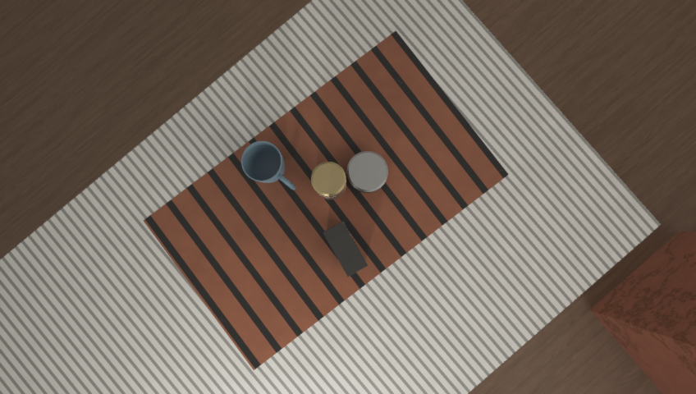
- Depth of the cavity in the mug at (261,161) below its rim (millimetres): 90
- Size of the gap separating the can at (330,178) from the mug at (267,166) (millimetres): 36
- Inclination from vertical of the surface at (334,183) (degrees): 90
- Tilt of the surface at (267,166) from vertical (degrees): 90
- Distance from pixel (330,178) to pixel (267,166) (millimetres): 182
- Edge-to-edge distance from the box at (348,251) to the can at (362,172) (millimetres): 72
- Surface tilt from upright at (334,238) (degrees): 90
